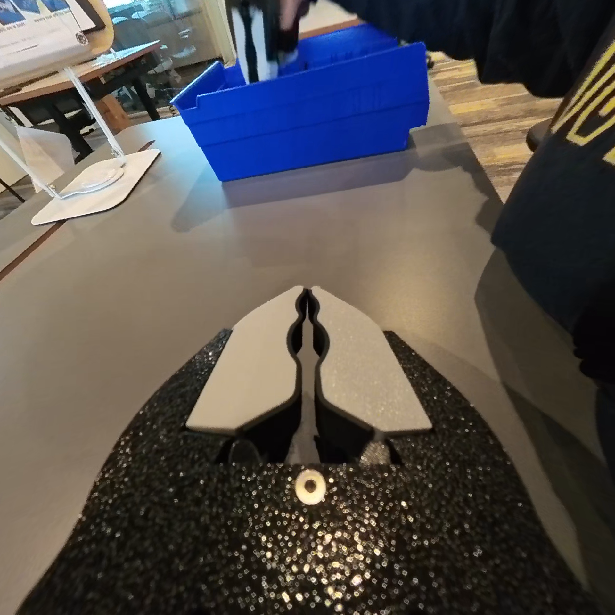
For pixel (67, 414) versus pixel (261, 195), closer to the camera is pixel (67, 414).
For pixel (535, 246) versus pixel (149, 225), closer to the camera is pixel (535, 246).
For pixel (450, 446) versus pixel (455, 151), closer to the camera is pixel (450, 446).
